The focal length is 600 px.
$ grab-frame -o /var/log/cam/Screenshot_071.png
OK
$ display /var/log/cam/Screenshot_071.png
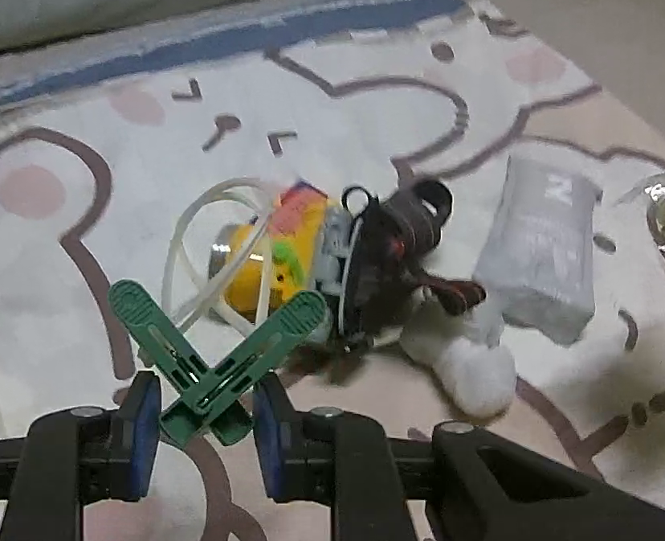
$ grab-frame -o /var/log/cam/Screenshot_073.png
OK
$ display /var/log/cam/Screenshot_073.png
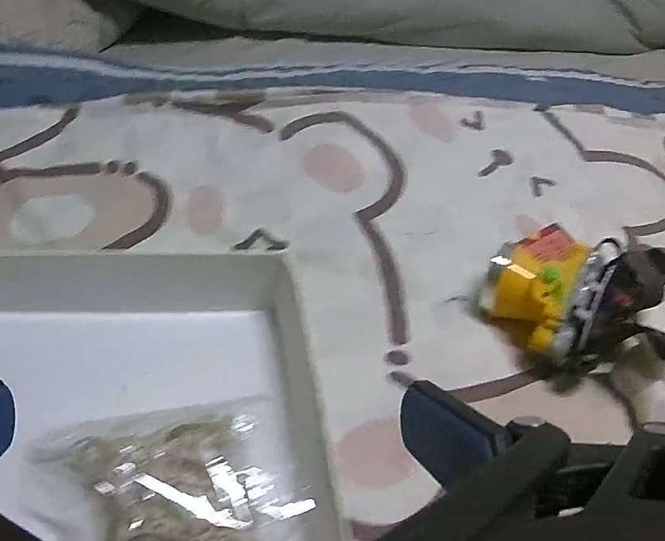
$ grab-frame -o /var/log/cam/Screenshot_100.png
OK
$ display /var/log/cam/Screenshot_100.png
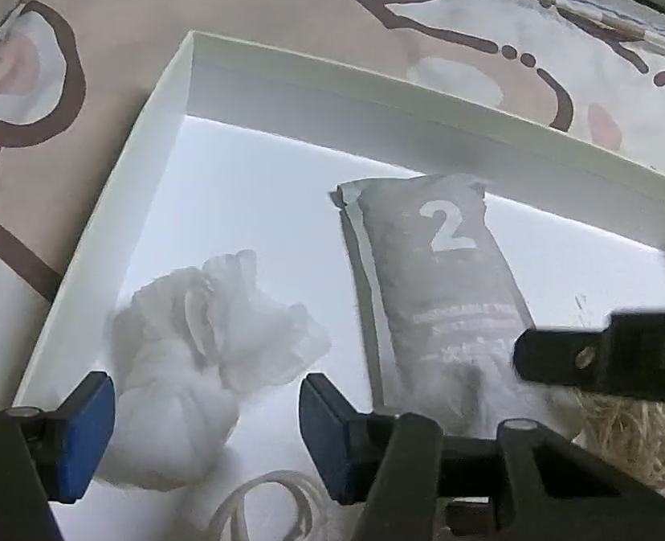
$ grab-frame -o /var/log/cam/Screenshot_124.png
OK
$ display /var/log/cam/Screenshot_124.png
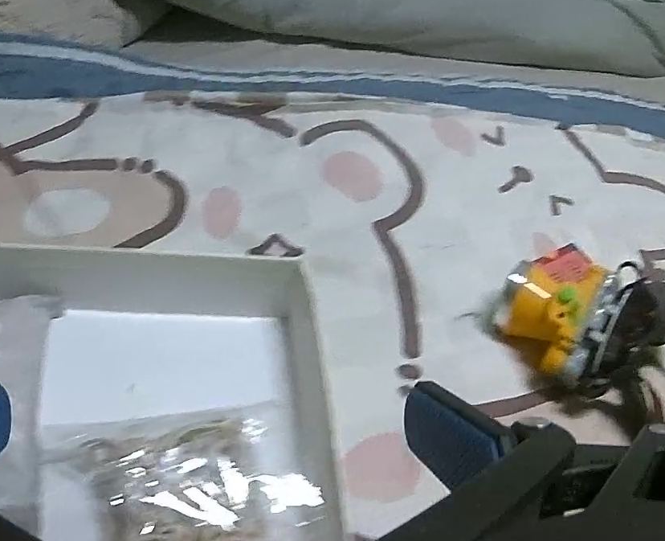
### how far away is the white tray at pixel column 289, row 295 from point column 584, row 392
7.8 inches.

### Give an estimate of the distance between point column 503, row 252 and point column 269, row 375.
8.0 inches.

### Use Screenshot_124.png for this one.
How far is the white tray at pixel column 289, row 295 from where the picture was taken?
14.2 inches.

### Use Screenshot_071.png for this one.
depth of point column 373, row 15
22.5 inches.

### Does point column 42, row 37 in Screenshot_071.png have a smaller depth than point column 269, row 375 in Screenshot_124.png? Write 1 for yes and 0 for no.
0

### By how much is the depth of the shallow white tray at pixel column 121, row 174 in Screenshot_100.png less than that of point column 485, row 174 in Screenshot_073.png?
10.8 inches.

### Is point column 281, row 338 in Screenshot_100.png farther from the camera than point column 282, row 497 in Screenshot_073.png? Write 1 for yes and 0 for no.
0

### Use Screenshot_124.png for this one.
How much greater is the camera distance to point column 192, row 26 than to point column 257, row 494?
15.0 inches.

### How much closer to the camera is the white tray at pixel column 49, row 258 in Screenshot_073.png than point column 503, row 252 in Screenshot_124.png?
4.8 inches.

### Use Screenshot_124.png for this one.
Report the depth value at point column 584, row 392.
14.0 inches.

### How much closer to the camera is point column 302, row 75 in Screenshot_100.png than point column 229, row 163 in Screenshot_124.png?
7.1 inches.

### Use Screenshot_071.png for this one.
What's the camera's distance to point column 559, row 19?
26.2 inches.

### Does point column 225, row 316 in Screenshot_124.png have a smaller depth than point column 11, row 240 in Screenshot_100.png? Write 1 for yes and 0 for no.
0

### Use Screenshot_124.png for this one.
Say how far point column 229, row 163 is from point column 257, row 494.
10.4 inches.

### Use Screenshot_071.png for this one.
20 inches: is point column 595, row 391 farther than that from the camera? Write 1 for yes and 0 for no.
0

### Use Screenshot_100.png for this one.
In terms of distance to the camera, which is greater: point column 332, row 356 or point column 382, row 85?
Point column 382, row 85.

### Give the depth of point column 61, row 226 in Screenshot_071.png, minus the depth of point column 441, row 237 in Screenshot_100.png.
3.5 inches.

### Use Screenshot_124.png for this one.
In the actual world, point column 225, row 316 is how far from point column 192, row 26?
17.1 inches.

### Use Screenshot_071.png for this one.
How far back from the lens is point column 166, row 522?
9.6 inches.

